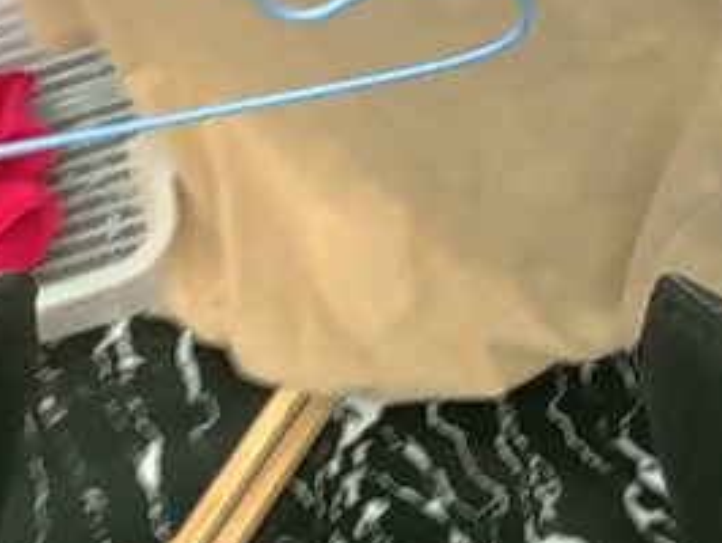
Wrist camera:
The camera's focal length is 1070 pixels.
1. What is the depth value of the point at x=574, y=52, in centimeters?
Approximately 33.0cm
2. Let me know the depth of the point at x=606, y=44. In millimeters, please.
Approximately 316mm
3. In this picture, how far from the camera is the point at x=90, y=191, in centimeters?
Approximately 73.5cm
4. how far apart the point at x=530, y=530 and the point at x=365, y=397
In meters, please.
Approximately 0.119m
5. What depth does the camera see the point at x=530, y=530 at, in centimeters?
Approximately 58.0cm
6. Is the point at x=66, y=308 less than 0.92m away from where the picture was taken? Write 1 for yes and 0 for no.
1
